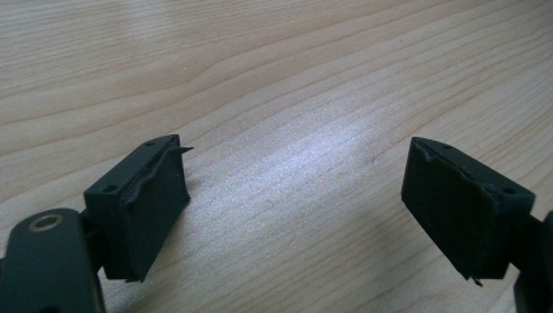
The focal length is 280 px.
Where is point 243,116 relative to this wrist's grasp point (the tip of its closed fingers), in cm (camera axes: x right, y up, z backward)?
(-2.4, 1.9, -1.2)

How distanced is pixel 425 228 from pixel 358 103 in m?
0.071

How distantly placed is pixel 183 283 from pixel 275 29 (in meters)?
0.128

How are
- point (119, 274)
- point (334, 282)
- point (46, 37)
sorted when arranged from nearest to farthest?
point (119, 274)
point (334, 282)
point (46, 37)

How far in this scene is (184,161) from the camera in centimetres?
11.0

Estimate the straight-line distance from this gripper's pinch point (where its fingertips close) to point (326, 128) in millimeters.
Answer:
25

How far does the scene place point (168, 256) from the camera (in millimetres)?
95

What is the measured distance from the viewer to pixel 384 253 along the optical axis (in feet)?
0.350

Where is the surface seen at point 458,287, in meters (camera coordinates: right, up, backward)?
(0.068, -0.049, -0.105)

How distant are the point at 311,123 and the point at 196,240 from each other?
2.70 inches

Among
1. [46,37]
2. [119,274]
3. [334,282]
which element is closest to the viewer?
[119,274]

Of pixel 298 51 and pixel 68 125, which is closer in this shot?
pixel 68 125

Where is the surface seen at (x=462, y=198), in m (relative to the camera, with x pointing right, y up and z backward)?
(0.046, -0.010, -0.070)

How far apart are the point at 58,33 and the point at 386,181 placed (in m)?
0.160

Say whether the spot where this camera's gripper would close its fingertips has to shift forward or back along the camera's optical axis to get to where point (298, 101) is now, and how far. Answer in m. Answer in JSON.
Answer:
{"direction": "forward", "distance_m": 0.021}

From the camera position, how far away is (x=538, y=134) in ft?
0.486

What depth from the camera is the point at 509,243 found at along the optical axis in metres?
0.063

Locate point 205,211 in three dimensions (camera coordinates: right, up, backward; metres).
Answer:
(-0.026, -0.020, -0.103)

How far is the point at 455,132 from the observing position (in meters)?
0.140

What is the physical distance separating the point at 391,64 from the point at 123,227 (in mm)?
148

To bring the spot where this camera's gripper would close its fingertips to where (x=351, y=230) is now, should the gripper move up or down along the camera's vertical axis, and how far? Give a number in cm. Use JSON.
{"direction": "down", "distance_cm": 2.6}

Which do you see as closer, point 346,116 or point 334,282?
point 334,282

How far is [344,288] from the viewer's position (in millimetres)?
99

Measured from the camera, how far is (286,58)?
0.469ft

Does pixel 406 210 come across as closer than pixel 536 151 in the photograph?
Yes

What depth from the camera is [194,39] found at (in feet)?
0.454
